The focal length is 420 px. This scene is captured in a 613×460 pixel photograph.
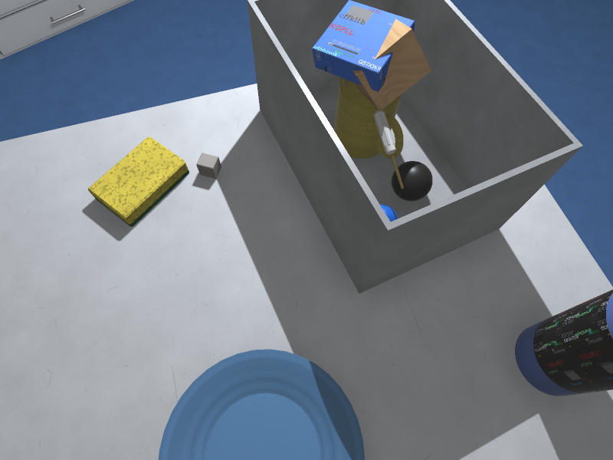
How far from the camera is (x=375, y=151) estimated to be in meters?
0.554

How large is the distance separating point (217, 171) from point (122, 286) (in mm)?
181

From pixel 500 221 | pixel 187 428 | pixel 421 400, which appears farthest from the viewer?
pixel 500 221

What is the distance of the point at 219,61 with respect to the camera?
1.634 metres

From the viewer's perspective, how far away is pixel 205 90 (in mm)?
1569

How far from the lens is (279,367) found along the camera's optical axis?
0.433 m

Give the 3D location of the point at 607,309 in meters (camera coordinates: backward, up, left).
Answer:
(-0.325, -0.062, -0.234)

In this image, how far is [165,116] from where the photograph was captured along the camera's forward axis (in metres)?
0.589

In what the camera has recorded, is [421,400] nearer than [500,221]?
Yes

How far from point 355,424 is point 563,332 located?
0.688 feet

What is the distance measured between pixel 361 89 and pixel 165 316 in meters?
0.342

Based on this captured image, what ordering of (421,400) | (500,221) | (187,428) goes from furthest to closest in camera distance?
(500,221), (421,400), (187,428)

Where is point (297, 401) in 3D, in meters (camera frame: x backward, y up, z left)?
(-0.427, -0.175, 0.009)

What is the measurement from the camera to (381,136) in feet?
1.526

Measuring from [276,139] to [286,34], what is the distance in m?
0.132

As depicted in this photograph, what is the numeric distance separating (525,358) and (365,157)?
0.992ft

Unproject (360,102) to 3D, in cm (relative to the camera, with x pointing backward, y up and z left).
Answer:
(-56.7, 17.3, -7.3)

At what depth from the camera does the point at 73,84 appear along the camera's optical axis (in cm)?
156.7

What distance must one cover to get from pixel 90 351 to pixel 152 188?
7.70 inches

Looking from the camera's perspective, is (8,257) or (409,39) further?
(8,257)

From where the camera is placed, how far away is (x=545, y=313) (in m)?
0.477

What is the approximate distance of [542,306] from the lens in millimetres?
481
